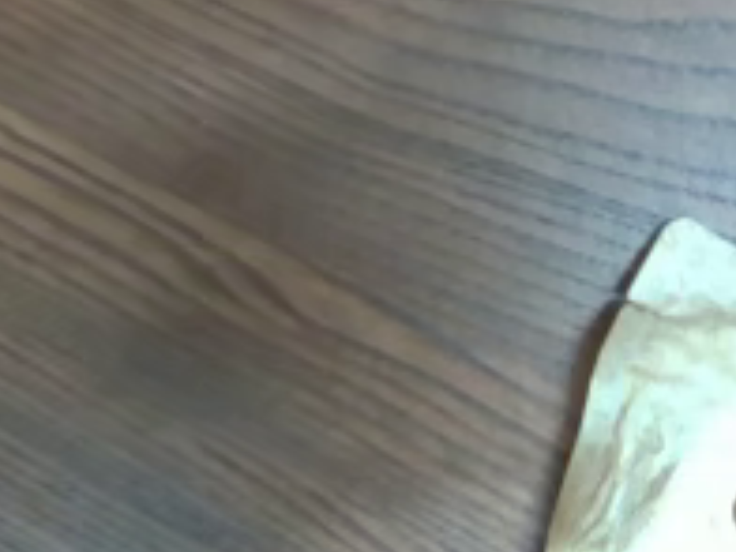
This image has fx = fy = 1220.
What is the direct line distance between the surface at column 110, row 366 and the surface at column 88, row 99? roughly 72 mm
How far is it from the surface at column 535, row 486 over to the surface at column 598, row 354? roughly 38 mm
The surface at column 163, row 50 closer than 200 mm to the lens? no
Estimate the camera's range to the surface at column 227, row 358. roughly 326 mm
